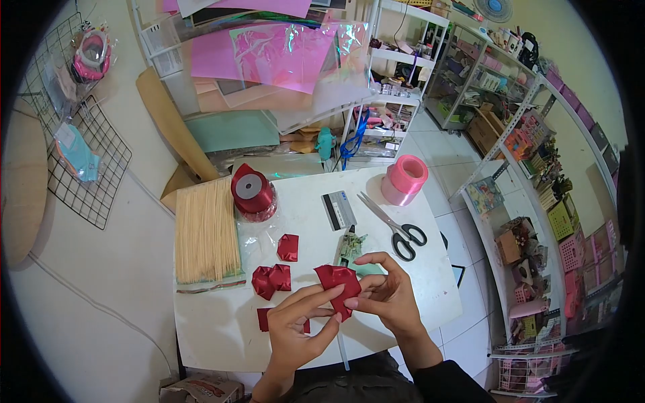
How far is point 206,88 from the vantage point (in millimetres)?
739

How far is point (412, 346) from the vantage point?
21.1 centimetres

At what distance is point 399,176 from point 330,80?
60.0cm

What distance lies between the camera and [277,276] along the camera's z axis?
34.5 centimetres

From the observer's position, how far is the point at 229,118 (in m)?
0.91

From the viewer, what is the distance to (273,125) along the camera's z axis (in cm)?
101.8

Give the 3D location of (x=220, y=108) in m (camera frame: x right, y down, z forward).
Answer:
(-0.463, -0.422, 0.845)

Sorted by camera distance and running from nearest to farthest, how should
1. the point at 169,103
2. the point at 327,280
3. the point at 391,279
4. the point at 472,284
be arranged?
the point at 327,280 → the point at 391,279 → the point at 169,103 → the point at 472,284

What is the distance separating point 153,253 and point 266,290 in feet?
3.23

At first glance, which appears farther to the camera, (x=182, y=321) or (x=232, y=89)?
(x=232, y=89)

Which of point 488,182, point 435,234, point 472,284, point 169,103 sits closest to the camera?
point 435,234

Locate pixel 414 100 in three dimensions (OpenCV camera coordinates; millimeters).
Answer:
(508, -505, 915)

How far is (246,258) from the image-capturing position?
369 millimetres

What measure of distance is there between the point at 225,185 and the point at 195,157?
27.48 inches

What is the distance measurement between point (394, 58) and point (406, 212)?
0.74 m

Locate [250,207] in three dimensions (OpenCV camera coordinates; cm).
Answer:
(-12.0, 1.9, 35.6)

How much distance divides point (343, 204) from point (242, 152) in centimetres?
106.7

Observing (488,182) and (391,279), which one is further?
(488,182)

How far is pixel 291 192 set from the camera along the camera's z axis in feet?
1.46

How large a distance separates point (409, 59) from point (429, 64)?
10.7cm

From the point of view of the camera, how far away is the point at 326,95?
86.6 centimetres

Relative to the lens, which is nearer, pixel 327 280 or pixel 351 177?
pixel 327 280

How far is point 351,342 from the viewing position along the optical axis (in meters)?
0.29
